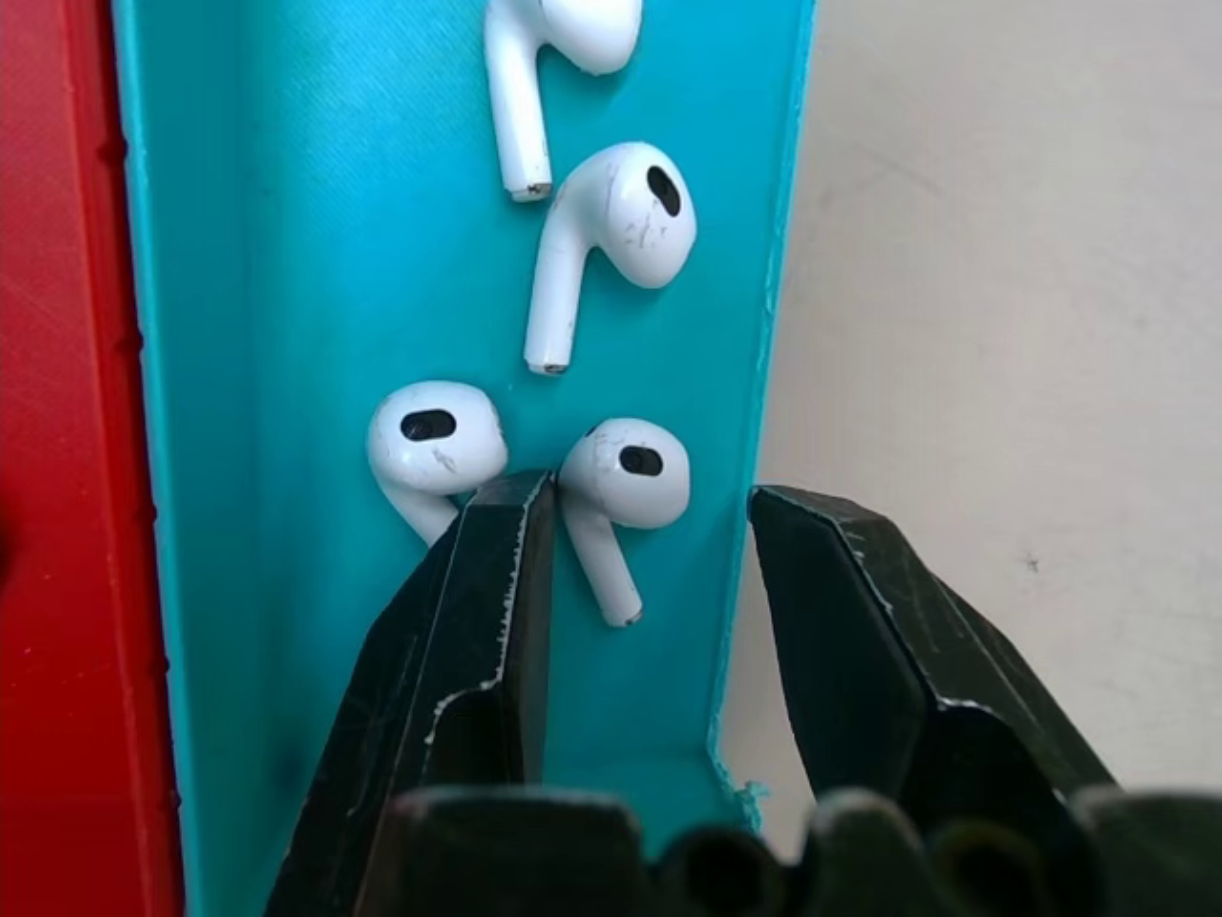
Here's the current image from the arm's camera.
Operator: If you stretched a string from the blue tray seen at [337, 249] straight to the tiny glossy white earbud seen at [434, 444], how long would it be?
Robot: 28 mm.
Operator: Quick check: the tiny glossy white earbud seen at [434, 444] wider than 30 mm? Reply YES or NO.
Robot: NO.
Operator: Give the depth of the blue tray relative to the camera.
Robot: 94 mm.
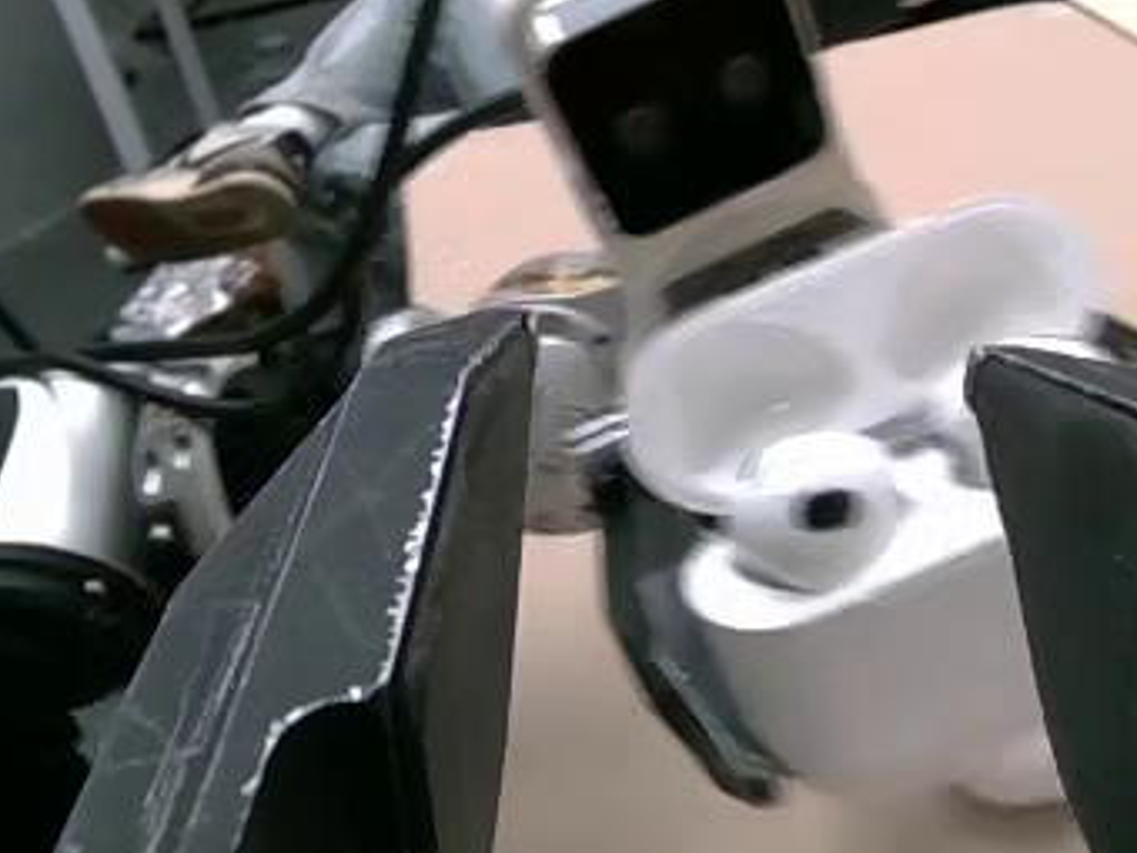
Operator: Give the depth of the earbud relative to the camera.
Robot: 131 mm.
